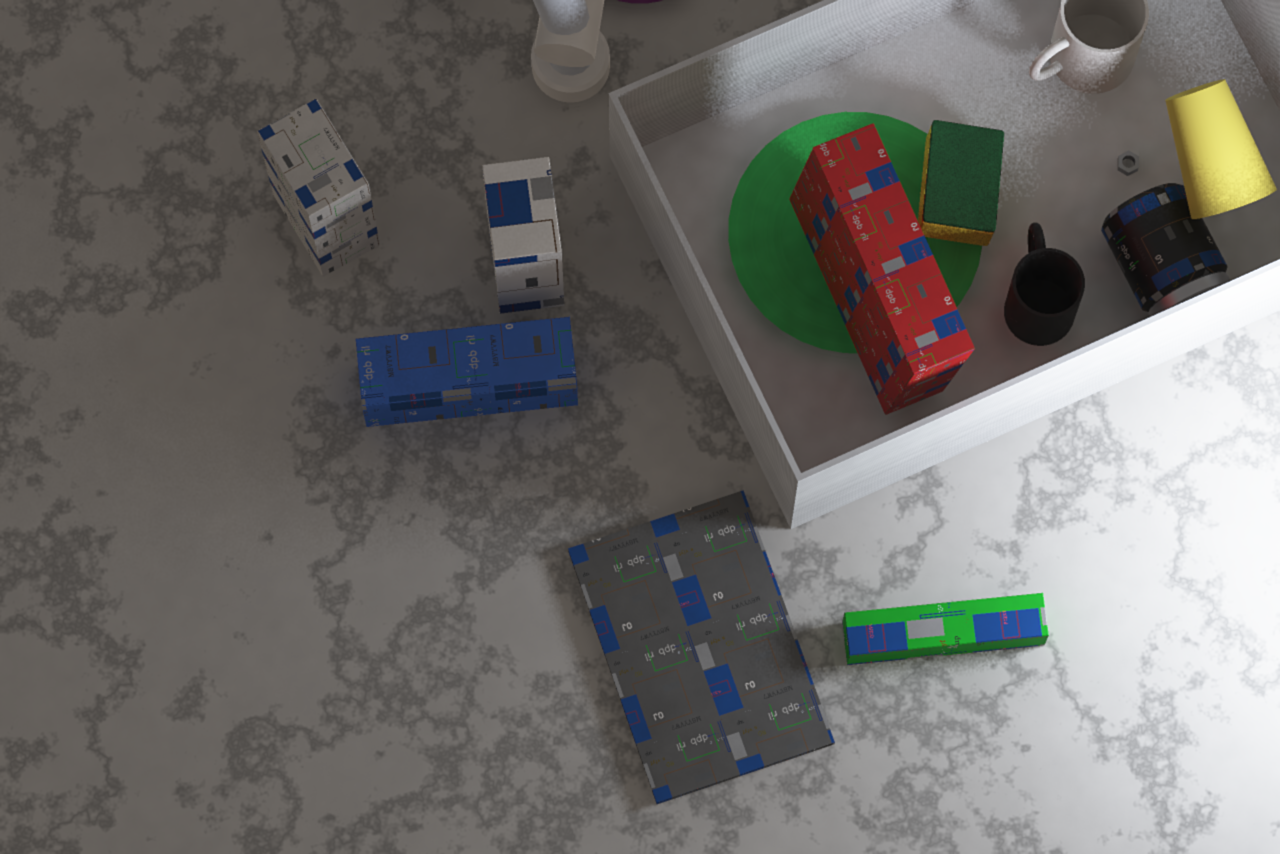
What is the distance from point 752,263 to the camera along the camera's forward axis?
387.4 cm

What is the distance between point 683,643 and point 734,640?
47 mm

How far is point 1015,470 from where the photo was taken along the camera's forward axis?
3838 millimetres

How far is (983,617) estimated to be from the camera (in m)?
3.757

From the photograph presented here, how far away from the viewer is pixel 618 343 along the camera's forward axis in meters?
3.870

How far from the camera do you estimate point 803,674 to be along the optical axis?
3774mm

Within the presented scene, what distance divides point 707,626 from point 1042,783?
33.5 centimetres

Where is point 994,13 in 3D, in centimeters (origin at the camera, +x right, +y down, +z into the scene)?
(33.8, -39.4, 395.7)

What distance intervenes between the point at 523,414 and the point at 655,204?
0.787 ft

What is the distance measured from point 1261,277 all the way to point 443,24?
0.819m

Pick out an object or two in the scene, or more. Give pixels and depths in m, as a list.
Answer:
- cup [1216, 151]: 3.762 m
- book [700, 647]: 3.781 m

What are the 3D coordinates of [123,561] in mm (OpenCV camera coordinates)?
(-474, 123, 3812)

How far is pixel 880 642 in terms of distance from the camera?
375.0 centimetres

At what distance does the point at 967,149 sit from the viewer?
12.675 ft

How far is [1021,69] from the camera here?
3941mm
